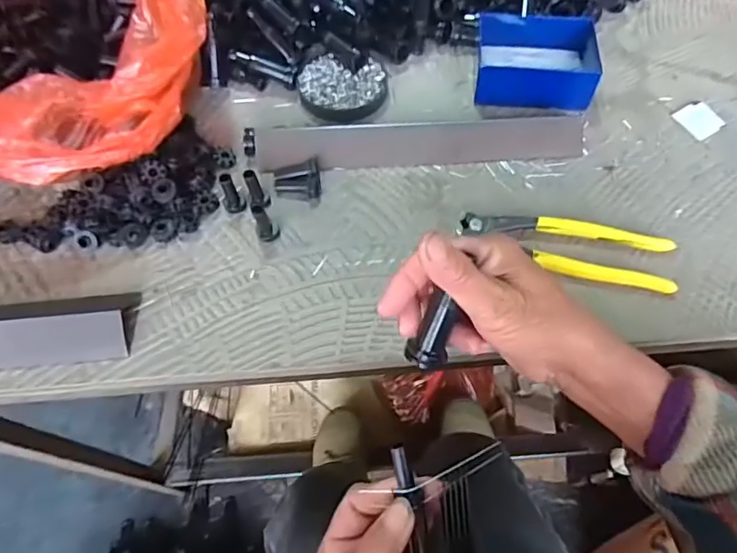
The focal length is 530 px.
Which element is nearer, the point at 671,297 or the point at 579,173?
the point at 671,297

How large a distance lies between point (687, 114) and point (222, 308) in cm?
45.3

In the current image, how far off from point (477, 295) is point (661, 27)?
47.4 centimetres

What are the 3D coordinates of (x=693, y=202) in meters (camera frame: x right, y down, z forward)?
(0.275, -0.063, 0.426)

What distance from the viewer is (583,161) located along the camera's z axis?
45.3 centimetres

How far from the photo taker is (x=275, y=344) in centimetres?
39.1

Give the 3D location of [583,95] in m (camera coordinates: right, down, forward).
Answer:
(0.198, -0.167, 0.464)

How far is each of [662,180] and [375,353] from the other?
0.292 meters

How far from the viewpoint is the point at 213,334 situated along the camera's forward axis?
0.396 m

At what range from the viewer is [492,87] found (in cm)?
47.2

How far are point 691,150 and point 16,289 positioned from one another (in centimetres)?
57.3

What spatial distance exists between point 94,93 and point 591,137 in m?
0.408

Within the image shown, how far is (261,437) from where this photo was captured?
1.054 meters

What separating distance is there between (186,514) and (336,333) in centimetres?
83.8

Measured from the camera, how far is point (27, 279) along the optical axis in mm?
427

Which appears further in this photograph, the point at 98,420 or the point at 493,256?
the point at 98,420

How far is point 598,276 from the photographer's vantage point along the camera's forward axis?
0.393 meters

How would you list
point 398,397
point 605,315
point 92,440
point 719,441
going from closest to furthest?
1. point 719,441
2. point 605,315
3. point 398,397
4. point 92,440

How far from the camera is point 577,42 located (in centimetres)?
48.9

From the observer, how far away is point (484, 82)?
47.1 cm

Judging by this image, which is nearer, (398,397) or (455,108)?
(455,108)

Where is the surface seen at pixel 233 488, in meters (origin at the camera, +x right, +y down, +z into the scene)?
(-0.270, 0.423, 1.129)

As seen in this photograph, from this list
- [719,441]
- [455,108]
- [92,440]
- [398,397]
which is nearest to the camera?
[719,441]
